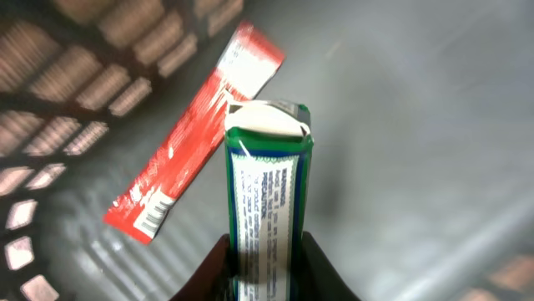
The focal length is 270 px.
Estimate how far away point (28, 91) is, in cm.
10.2
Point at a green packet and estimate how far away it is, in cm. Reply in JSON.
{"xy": [268, 137], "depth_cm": 6.4}
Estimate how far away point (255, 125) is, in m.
0.066
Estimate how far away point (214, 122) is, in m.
0.174
